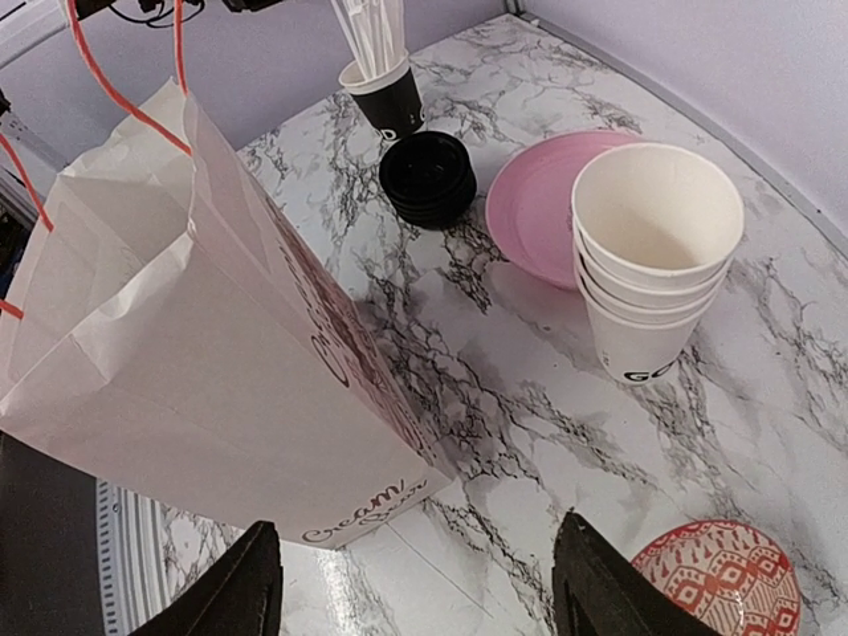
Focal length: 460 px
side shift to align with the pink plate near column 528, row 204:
right: 0.112 meters
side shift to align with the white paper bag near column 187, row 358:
left: 0.074 meters
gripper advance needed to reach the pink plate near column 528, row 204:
0.368 meters
